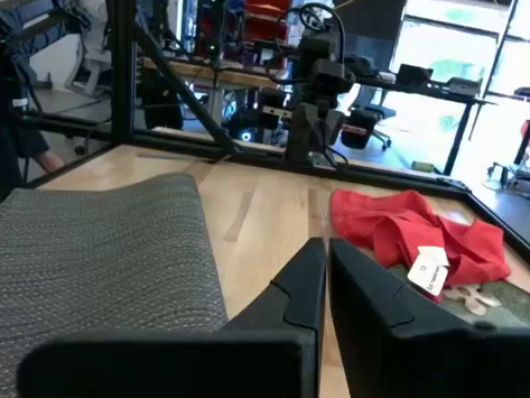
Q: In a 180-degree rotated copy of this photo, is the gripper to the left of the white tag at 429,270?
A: no
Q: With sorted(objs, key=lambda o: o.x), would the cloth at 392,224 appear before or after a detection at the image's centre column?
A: after
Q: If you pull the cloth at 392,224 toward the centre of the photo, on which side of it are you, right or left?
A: left
